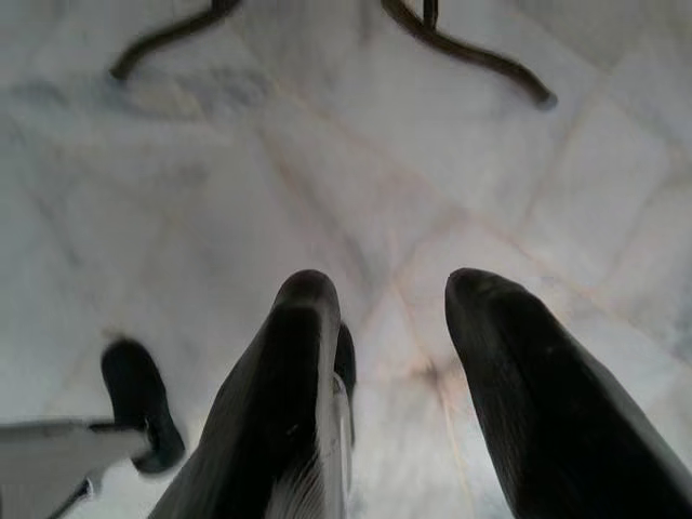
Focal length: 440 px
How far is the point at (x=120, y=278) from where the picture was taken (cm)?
63.3 centimeters

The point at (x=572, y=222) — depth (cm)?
64.7 centimeters

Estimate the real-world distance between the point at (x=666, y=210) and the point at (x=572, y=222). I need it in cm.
14.5 centimeters

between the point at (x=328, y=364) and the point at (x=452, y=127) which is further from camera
the point at (x=452, y=127)

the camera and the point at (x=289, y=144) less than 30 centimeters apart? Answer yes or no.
no

